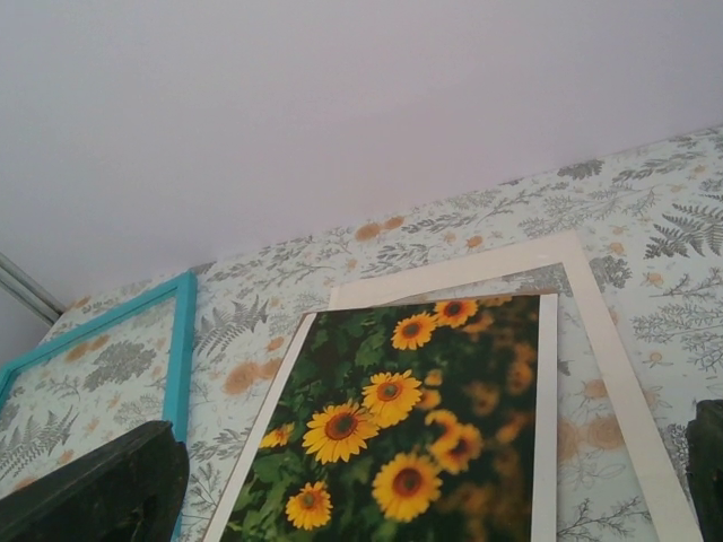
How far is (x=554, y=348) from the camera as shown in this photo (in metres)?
0.423

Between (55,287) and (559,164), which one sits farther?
(55,287)

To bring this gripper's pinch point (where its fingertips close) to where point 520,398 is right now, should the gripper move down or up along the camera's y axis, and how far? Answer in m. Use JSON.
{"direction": "down", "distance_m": 0.074}

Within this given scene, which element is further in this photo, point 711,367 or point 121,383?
point 121,383

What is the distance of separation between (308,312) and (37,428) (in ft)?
1.327

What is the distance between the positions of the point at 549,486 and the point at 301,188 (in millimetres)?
509

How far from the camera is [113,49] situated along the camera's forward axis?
59.6cm

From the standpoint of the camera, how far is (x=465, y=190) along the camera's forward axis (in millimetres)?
673

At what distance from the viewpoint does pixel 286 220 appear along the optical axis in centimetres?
75.4

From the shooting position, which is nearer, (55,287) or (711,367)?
(711,367)

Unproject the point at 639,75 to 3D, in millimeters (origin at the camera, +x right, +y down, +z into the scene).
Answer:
(323, -228, 534)

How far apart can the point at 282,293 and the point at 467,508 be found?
39.9 centimetres

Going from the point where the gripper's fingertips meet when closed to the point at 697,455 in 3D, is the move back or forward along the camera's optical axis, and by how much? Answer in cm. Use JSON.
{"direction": "back", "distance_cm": 2.1}

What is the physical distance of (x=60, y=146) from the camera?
705 millimetres

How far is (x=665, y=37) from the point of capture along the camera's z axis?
19.81 inches

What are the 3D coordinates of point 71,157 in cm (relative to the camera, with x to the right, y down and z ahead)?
(-40.5, -15.9, 71.8)

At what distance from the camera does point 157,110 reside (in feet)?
2.120

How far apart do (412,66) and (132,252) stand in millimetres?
560

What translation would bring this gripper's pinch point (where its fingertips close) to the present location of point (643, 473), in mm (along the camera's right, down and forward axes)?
(187, 107, 225)

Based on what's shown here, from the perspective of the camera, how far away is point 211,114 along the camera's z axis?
2.104 feet

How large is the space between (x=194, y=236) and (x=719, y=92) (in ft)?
2.469

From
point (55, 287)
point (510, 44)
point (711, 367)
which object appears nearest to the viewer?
point (711, 367)

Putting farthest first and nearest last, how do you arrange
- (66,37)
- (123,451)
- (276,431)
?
(66,37) > (276,431) > (123,451)

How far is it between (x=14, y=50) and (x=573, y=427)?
2.427ft

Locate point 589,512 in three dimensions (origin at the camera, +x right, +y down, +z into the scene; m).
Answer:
(0.159, 0.169, 0.322)

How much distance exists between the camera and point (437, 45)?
543 mm

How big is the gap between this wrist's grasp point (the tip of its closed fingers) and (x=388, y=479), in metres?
0.336
